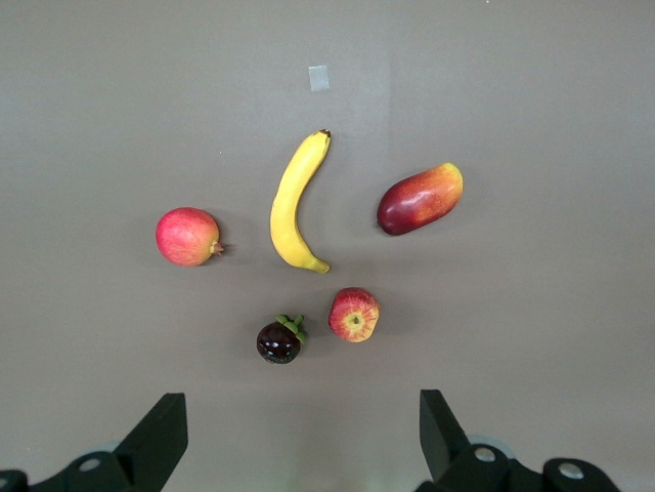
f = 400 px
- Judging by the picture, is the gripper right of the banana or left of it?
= right
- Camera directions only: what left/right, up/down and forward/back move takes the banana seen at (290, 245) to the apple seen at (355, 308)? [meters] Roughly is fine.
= 0.09 to the right, then 0.08 down, then 0.01 back
